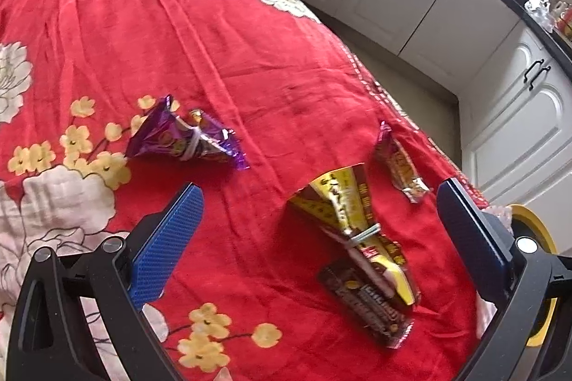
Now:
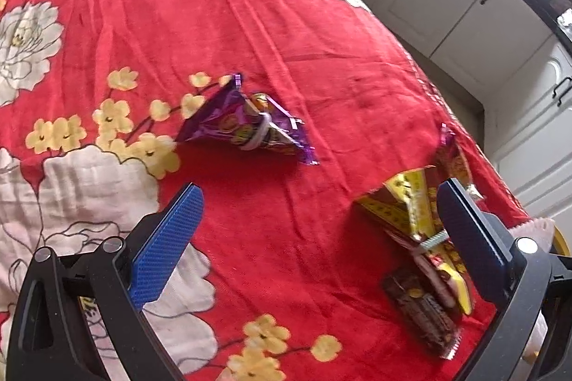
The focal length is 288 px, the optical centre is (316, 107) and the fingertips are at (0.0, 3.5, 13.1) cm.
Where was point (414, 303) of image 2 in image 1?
[352, 294]
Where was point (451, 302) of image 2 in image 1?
[390, 293]
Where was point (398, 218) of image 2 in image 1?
[331, 214]
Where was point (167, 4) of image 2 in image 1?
[119, 36]
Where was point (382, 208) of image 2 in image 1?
[315, 206]
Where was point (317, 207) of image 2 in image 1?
[251, 207]
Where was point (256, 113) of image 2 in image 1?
[186, 128]
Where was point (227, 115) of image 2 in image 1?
[163, 132]
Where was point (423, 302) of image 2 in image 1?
[362, 293]
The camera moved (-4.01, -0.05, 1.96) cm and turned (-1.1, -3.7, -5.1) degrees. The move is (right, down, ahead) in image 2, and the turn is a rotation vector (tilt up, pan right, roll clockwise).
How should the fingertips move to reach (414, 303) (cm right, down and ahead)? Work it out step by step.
Same point in image 1: (352, 294)
Lens distortion: too large to triangulate
Depth: about 14.8 cm
Right of the camera: about 6.4 cm
Down from the camera: about 12.8 cm
Offset = (right, down, depth) - fingertips = (6.4, 12.8, 14.8) - (0.0, 3.5, 13.1) = (6.4, 9.3, 1.7) cm
Would the fingertips close on that exact spot? no
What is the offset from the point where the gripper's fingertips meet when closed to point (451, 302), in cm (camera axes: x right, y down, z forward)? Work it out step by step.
Same point in image 1: (390, 293)
Lens distortion: too large to triangulate
Depth: about 14.4 cm
Right of the camera: about 9.1 cm
Down from the camera: about 13.1 cm
Offset = (right, down, depth) - fingertips = (9.1, 13.1, 14.4) - (0.0, 3.5, 13.1) = (9.1, 9.6, 1.3) cm
Would the fingertips close on that exact spot? no
